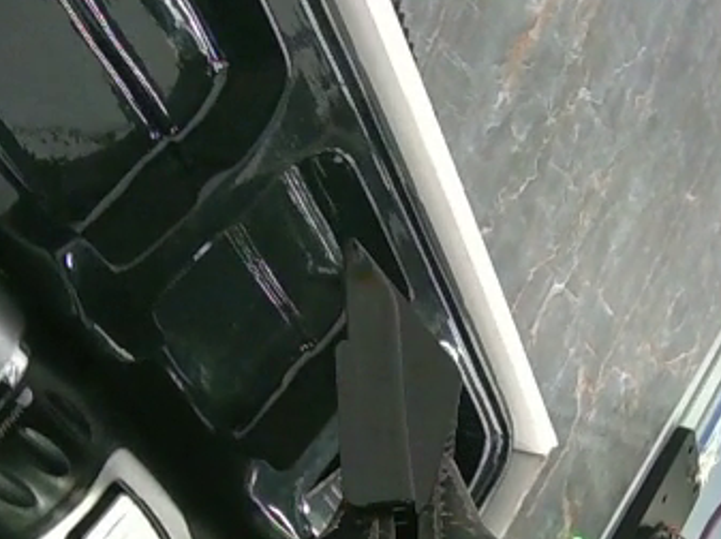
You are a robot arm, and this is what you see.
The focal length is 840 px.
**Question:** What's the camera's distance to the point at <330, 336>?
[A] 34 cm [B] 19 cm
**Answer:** [B] 19 cm

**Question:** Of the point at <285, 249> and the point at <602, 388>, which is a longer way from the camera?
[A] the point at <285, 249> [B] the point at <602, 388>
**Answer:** [B] the point at <602, 388>

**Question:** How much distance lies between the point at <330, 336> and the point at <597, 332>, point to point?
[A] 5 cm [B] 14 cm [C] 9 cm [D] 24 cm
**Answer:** [D] 24 cm

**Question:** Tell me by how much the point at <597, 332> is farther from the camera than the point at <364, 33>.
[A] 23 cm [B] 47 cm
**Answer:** [A] 23 cm

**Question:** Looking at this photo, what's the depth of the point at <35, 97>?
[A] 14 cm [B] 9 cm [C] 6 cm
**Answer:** [A] 14 cm

